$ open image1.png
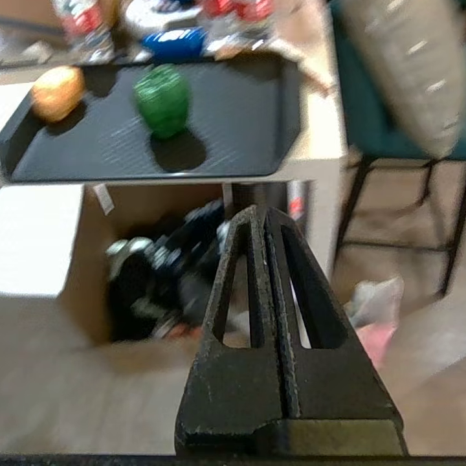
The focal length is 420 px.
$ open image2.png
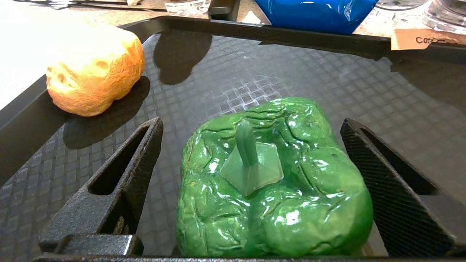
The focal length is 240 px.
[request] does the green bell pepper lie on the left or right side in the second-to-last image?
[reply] left
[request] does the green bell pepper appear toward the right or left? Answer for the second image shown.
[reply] right
